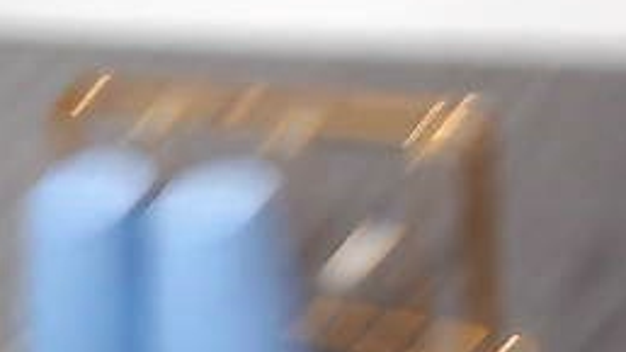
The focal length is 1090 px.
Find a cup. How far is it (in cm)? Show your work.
Position in the image: (78, 302)
Edges: (22, 285), (144, 289)
Size in pixels = √((144 − 22)² + (289 − 285)²) = 122 px
Actual size ≈ 6.3 cm
Depth = focal length × actual size / size in pixels = 1090 × 6.3 / 122 = 56.3 cm
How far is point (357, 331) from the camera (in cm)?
63.2
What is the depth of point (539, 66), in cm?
83.7
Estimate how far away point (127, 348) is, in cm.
54.1
